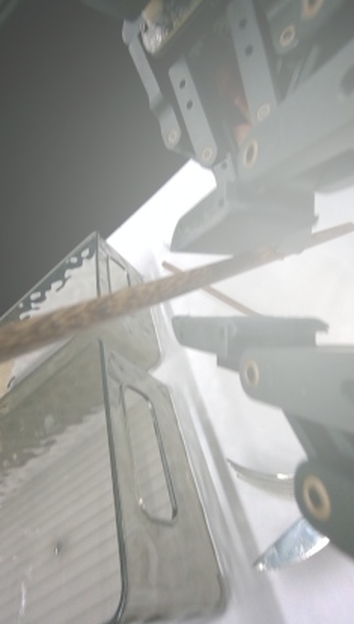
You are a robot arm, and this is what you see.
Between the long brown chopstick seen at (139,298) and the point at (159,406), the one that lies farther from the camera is the point at (159,406).
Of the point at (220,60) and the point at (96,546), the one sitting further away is the point at (96,546).
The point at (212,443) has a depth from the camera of 9 in.
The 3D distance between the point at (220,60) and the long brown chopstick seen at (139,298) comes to 5 in.
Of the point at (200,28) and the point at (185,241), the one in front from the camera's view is the point at (185,241).
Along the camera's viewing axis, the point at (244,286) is 11 in out.
